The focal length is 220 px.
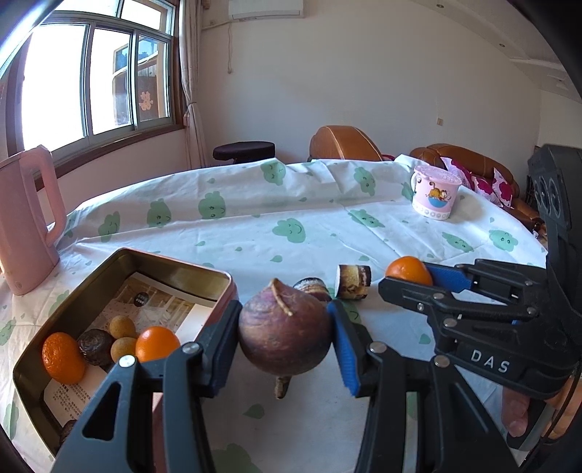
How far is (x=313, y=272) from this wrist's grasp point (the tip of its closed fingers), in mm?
111

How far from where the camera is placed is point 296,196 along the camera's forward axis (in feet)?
1.192

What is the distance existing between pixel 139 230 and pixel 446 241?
495 mm

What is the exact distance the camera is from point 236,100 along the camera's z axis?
6.519 feet

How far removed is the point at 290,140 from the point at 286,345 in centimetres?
248.7

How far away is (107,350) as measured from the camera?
12.3cm

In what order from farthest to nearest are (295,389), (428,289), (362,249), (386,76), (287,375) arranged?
(386,76) → (362,249) → (295,389) → (428,289) → (287,375)

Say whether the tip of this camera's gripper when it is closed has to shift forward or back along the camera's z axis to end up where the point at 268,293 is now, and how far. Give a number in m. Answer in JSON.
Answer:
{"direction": "back", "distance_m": 0.030}

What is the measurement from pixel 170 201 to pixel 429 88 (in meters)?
2.962

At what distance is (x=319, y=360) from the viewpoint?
0.094m

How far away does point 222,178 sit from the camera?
0.354 metres

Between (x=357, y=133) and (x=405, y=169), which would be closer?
(x=405, y=169)

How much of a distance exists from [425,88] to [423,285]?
2927mm

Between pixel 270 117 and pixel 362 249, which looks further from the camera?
pixel 270 117

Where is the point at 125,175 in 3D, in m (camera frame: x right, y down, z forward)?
(-1.098, -0.508, 1.188)

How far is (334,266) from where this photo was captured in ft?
0.797

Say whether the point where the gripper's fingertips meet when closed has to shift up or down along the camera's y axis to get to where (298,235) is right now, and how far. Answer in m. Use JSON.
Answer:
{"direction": "up", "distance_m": 0.053}

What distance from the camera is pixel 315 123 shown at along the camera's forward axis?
2.125m

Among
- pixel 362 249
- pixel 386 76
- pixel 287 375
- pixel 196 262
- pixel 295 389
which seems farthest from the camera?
pixel 386 76

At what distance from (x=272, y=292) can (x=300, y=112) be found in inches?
97.19

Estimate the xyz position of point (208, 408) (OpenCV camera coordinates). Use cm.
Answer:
(-5.3, 11.0, 11.8)

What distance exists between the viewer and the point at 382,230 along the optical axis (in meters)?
0.309

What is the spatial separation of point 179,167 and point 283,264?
2.120 m

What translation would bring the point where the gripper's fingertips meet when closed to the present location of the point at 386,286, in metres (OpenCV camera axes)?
(0.070, -0.009, 0.010)

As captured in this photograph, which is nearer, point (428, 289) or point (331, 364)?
point (428, 289)

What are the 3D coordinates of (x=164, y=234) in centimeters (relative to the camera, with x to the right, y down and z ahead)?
(-17.9, -2.2, 29.6)

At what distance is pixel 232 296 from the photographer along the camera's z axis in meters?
0.159
